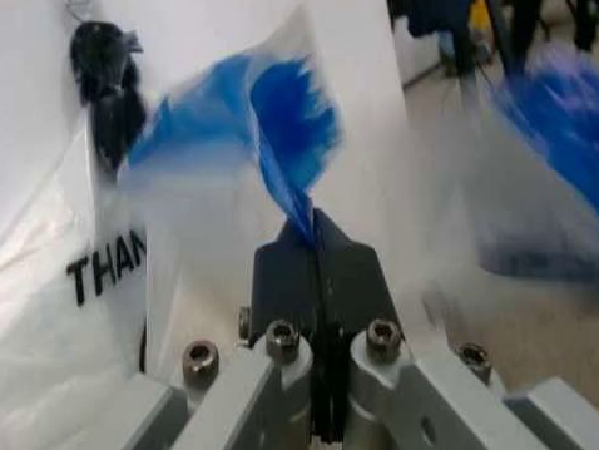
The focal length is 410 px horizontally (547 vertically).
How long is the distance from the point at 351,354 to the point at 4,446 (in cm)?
30.0

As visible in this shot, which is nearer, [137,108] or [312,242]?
[312,242]

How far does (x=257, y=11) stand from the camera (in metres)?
0.469

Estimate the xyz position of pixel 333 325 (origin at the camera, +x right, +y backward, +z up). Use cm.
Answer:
(0.8, -9.8, -1.8)

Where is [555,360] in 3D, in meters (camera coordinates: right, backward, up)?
(0.499, -0.822, -0.198)

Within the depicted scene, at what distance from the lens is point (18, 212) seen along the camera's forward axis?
0.282m

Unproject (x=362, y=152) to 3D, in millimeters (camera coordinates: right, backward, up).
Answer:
(94, -619, 81)

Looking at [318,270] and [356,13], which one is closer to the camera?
[318,270]

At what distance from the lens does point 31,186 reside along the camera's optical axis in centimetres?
29.0

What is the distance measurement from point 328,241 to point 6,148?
271mm

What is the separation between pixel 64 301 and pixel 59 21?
0.165 m

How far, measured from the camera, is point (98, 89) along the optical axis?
1.018ft

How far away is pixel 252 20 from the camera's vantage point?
0.462 meters

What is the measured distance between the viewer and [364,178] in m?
0.620

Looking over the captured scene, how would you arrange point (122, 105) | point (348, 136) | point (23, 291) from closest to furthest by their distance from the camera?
point (23, 291)
point (122, 105)
point (348, 136)

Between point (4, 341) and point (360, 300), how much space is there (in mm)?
264

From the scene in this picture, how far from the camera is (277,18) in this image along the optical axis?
1.620 ft

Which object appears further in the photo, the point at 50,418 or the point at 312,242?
the point at 50,418

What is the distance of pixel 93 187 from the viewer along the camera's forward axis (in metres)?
0.305

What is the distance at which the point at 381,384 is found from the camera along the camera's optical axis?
0.285 ft

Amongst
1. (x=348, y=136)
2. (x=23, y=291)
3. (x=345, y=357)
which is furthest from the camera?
(x=348, y=136)

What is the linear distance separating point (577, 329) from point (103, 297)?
0.924 meters

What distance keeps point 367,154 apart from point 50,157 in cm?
44.5
